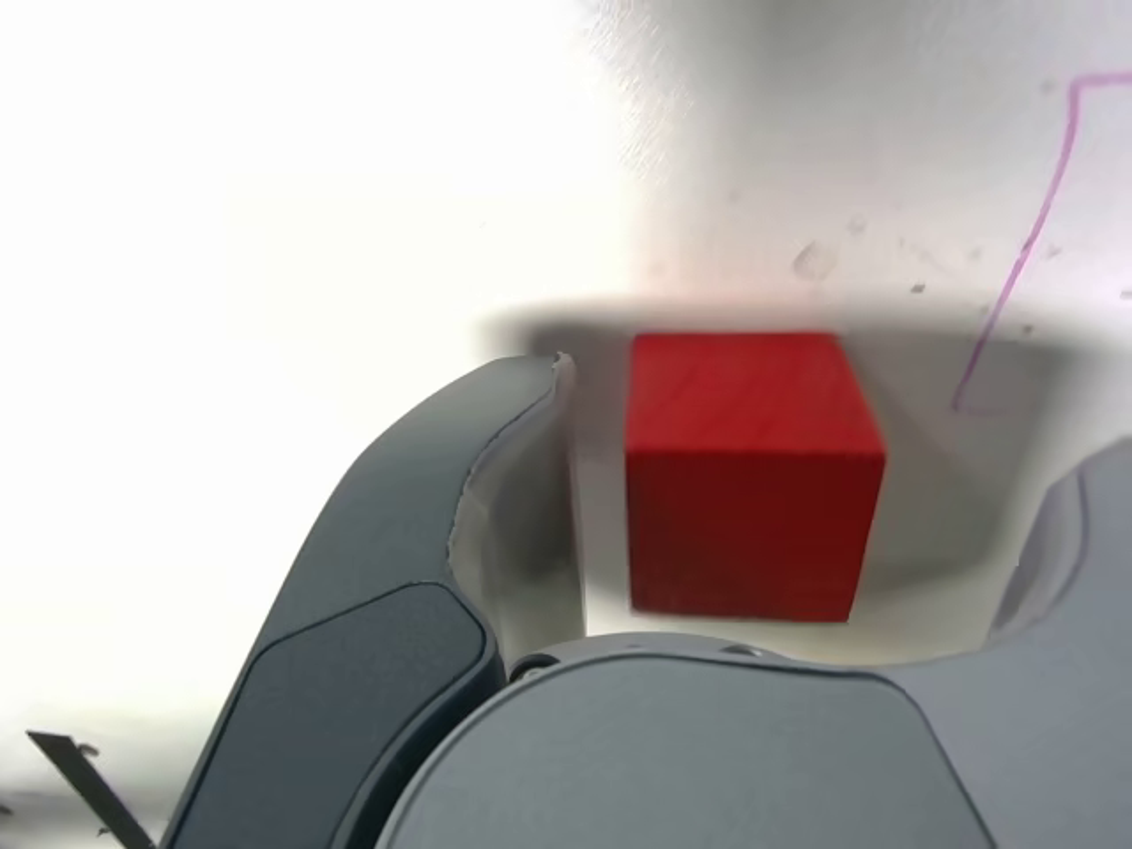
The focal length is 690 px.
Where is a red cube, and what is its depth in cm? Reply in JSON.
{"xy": [752, 437], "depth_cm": 10.8}
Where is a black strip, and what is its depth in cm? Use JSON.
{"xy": [61, 750], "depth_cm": 28.7}
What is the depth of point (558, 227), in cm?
13.0
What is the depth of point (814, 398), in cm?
11.5
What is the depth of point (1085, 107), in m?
0.107
